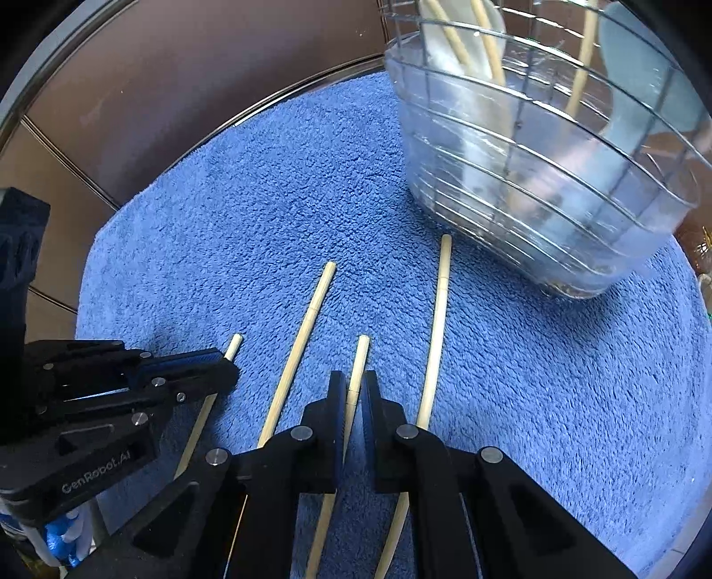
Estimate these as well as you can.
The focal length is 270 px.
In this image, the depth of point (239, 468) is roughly 2.6 inches.
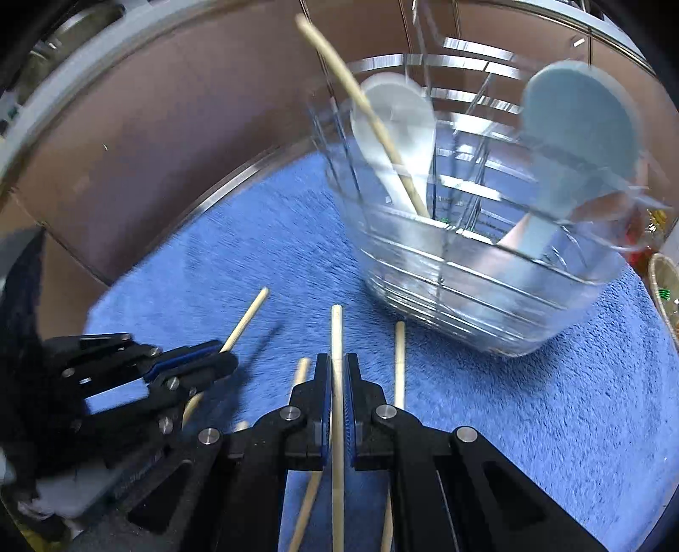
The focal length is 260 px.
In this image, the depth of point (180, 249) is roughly 11.1 inches.
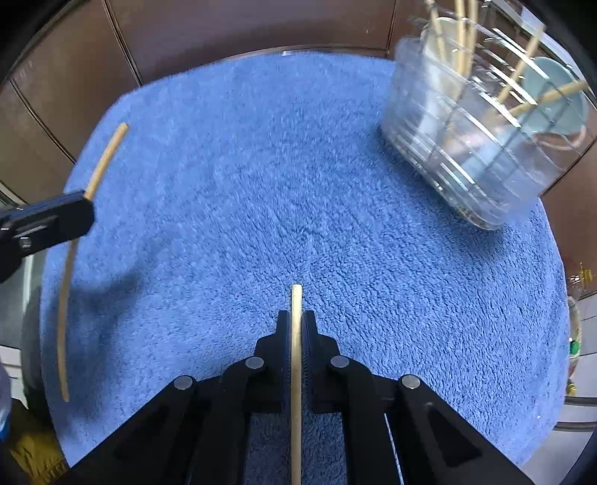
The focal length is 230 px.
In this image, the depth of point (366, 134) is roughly 7.0 inches.
